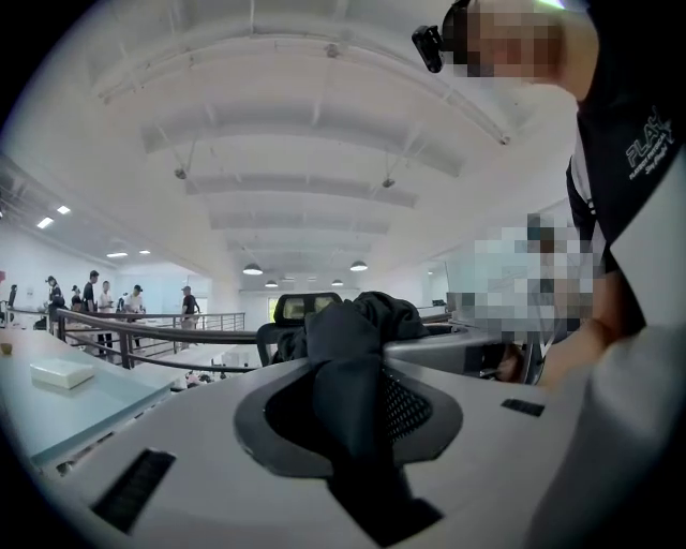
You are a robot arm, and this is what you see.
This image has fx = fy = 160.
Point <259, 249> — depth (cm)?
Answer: It's 516.6 centimetres away.
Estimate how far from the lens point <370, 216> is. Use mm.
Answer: Close to 4601 millimetres.
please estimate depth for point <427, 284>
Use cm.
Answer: Approximately 445.4 centimetres.
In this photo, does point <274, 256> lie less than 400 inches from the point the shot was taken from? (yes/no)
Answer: Yes
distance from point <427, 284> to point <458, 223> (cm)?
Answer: ~202.4 centimetres
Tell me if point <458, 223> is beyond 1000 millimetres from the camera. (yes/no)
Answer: Yes
